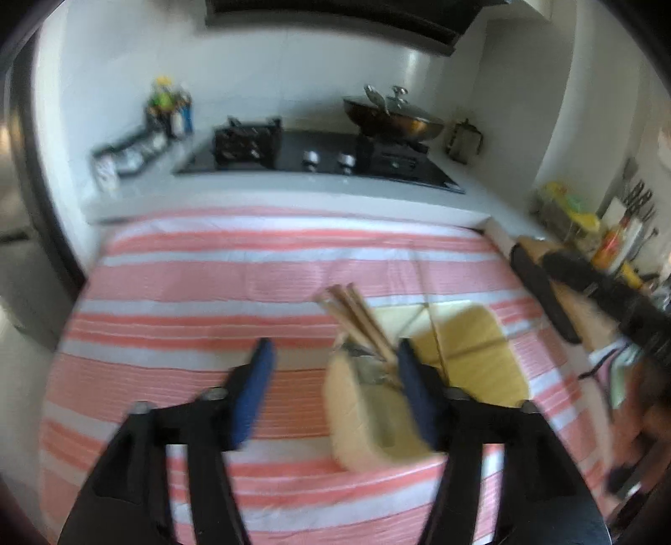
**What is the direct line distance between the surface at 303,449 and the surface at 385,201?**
461mm

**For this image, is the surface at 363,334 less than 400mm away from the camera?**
Yes

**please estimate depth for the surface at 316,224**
476mm

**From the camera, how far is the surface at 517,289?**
445mm

